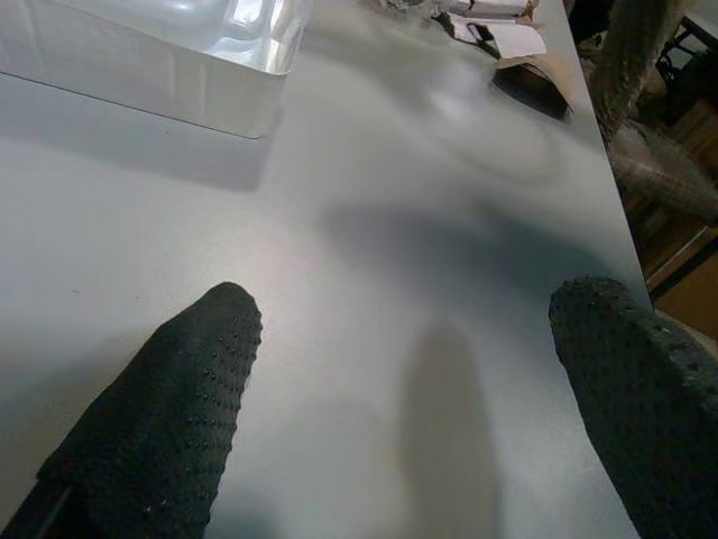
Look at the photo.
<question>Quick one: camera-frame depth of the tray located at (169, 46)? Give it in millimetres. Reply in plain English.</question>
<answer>Looks like 130 millimetres.</answer>
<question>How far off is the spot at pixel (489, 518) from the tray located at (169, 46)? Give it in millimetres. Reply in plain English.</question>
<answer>I get 147 millimetres.</answer>
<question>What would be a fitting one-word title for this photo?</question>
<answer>Gripper</answer>
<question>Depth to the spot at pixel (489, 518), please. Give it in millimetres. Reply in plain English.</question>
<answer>It's about 99 millimetres away.</answer>
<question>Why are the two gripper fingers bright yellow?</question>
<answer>They aren't yellow; both fingers are dark, nearly black, with small raised bumps.</answer>
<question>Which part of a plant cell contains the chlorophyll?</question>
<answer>The chloroplasts</answer>
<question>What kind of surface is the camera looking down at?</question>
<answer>It is a smooth, pale tabletop with a slight sheen.</answer>
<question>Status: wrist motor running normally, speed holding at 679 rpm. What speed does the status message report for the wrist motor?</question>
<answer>679 rpm</answer>
